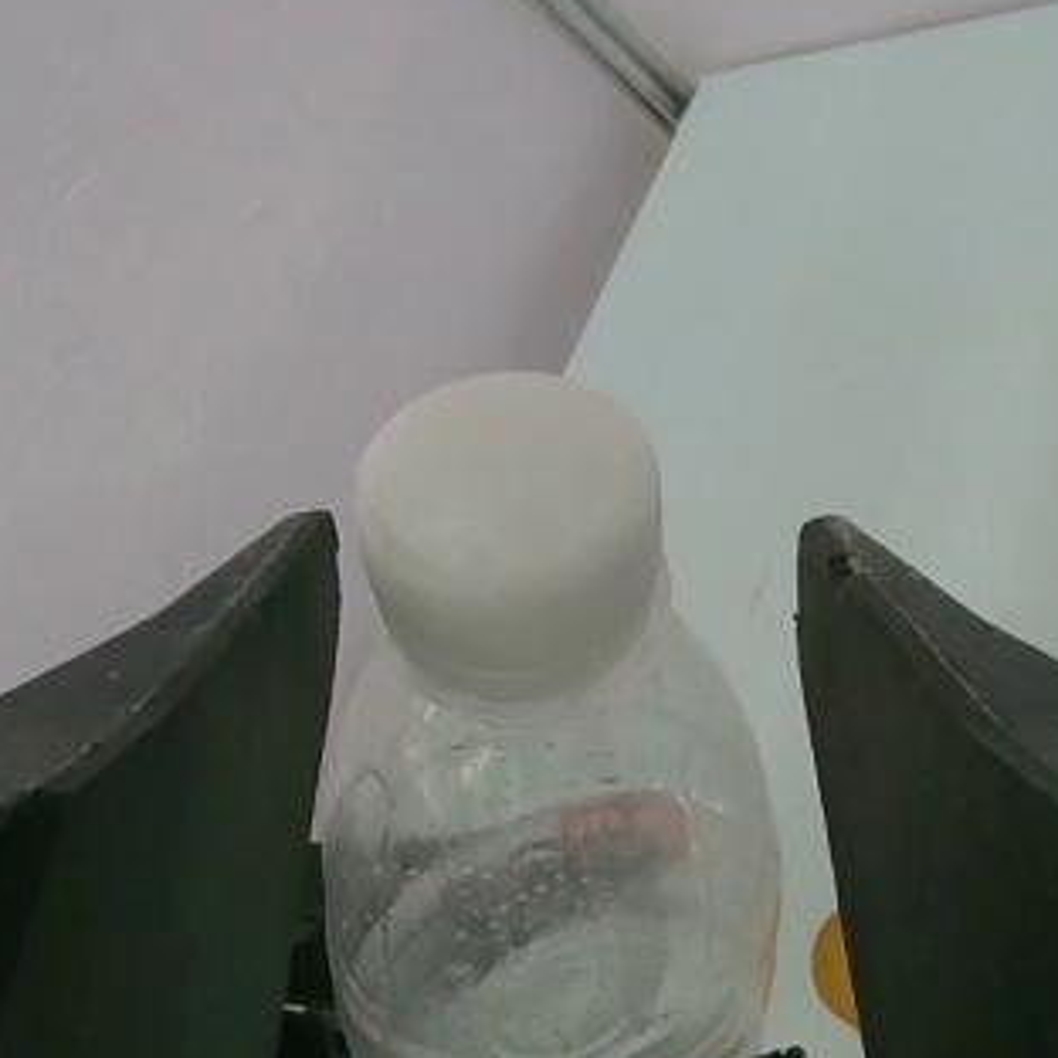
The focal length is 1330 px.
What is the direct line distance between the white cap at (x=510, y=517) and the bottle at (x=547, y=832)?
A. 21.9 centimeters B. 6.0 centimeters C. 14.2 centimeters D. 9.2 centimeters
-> B. 6.0 centimeters
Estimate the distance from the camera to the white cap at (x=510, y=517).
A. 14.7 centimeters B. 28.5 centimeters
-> A. 14.7 centimeters
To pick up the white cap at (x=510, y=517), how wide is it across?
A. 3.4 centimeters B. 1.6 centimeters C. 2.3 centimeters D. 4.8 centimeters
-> A. 3.4 centimeters
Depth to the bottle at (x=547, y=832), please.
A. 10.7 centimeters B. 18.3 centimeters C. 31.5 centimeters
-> B. 18.3 centimeters
